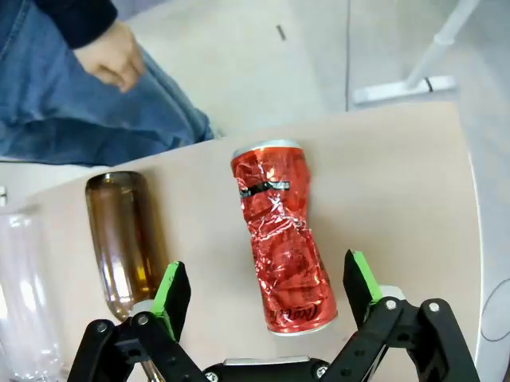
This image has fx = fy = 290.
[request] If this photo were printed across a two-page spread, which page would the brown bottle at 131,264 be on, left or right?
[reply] left
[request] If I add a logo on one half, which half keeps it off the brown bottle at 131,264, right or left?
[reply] right
